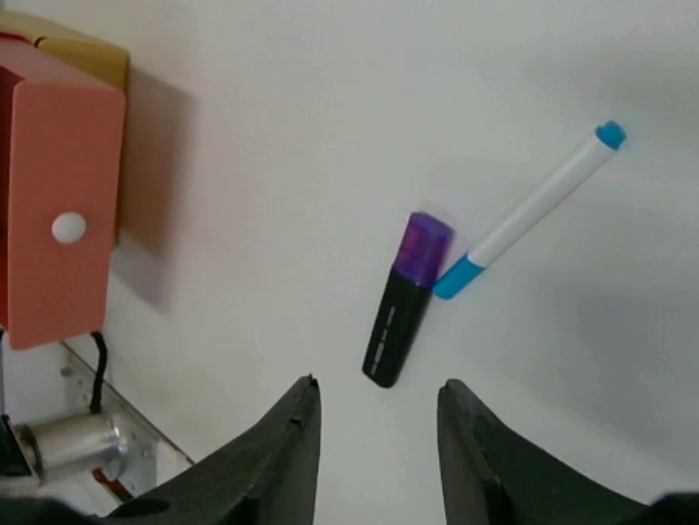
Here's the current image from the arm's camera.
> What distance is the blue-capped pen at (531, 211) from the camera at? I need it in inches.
Approx. 11.2 in.
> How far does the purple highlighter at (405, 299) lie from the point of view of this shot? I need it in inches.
Approx. 13.0 in.
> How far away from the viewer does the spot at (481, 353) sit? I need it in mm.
Approx. 315 mm.
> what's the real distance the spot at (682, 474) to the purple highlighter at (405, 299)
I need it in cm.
Approx. 15.8 cm.
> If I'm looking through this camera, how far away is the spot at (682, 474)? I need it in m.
Approx. 0.248 m.
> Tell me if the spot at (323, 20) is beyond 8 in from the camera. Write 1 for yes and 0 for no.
1
